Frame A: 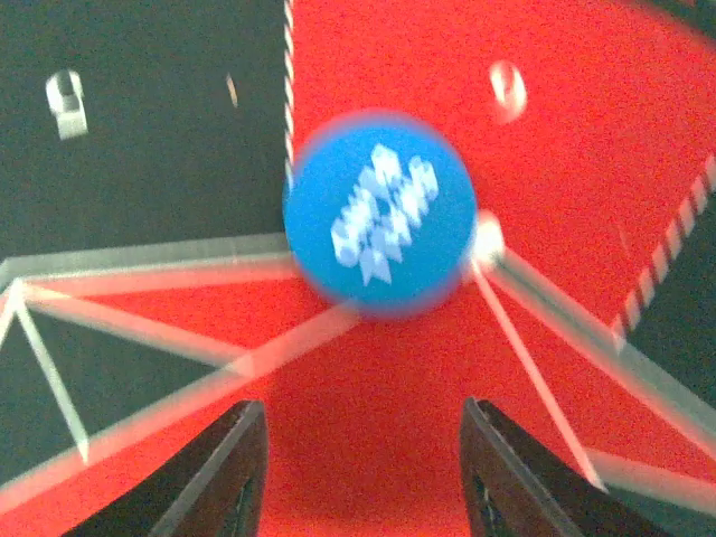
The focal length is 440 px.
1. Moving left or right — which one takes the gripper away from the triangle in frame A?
Right.
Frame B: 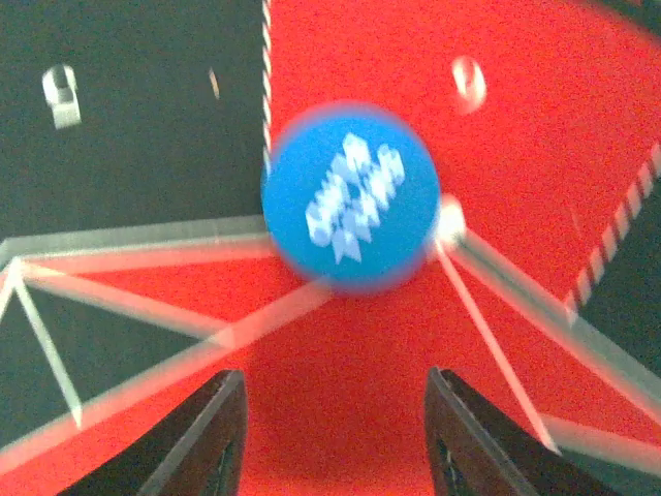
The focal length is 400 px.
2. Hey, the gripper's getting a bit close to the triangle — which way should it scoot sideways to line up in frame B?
Left.
